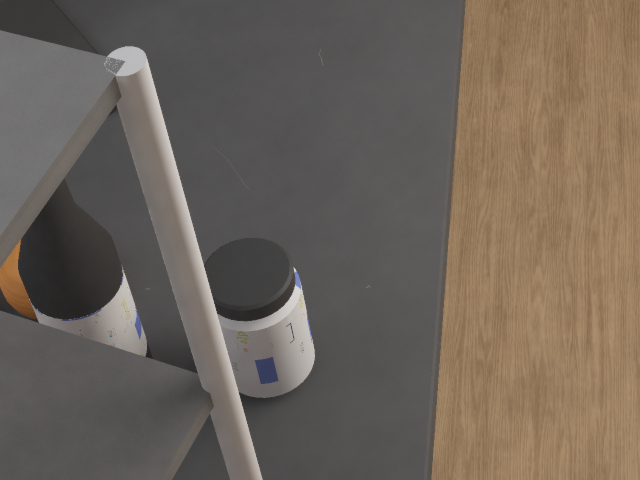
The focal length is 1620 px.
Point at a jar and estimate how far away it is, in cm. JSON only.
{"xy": [261, 316], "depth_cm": 99.9}
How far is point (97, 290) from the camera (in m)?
0.972
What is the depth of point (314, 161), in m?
1.198
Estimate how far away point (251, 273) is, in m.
1.008
